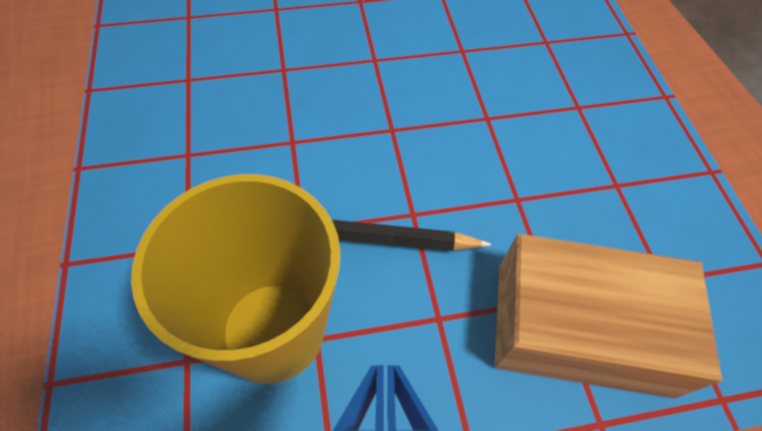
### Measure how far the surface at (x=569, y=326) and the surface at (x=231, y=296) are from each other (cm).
~14.1 centimeters

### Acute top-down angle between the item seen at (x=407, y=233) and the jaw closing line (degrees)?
~5 deg

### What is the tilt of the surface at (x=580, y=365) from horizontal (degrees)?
~90 deg

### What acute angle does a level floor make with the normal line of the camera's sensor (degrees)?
~60 deg

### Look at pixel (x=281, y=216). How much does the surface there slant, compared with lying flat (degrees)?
~82 deg

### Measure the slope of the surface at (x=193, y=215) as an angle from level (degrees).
~82 deg

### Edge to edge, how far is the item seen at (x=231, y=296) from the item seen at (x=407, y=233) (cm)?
~2.3 centimeters

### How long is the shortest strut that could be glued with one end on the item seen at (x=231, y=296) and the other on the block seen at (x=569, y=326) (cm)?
~7.1 centimeters

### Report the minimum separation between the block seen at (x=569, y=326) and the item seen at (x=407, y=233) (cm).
~1.0 centimeters

